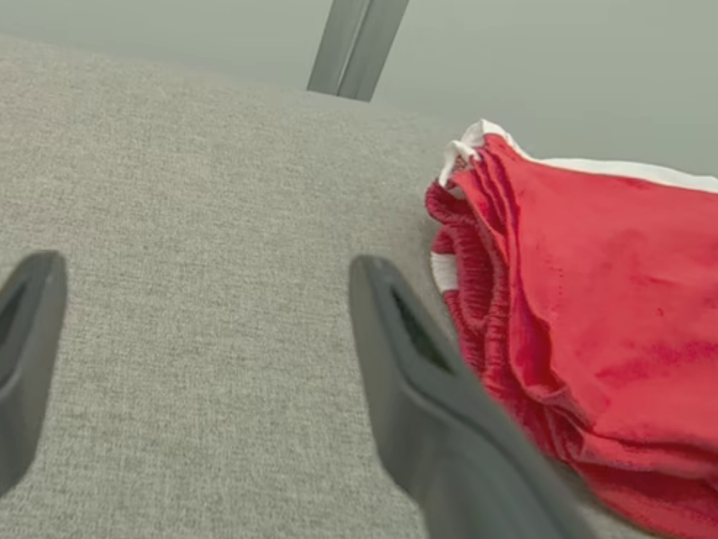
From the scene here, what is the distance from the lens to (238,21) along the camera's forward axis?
0.729m

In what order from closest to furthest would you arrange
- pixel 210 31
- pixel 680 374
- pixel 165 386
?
pixel 165 386 < pixel 680 374 < pixel 210 31

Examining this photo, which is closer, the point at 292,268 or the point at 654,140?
the point at 292,268

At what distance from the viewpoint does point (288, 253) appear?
30.0cm

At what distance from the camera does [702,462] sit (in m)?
0.247

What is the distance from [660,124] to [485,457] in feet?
2.950

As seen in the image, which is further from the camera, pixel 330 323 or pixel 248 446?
pixel 330 323

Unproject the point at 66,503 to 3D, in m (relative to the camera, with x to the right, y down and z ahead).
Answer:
(-0.080, 0.065, 0.186)

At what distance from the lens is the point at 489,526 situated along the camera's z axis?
7.2 centimetres

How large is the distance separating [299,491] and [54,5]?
64.4 cm

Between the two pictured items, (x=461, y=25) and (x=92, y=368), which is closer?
(x=92, y=368)

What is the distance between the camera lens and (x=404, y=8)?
29.77 inches

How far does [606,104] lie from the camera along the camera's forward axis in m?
0.869

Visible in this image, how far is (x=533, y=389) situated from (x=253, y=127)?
216 mm

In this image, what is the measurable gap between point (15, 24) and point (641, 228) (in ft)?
2.112

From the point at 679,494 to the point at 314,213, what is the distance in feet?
0.561

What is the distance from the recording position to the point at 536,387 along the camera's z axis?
24.0 cm

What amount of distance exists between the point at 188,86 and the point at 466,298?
22.4 centimetres

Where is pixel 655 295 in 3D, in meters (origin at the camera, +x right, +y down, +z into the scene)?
(0.101, 0.008, 0.280)

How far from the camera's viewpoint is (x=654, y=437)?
241 mm

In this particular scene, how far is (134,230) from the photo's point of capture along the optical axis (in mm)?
278

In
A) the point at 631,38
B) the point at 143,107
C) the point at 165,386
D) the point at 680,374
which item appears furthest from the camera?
the point at 631,38

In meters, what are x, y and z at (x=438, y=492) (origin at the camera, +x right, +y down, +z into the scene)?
(0.008, 0.023, 0.079)
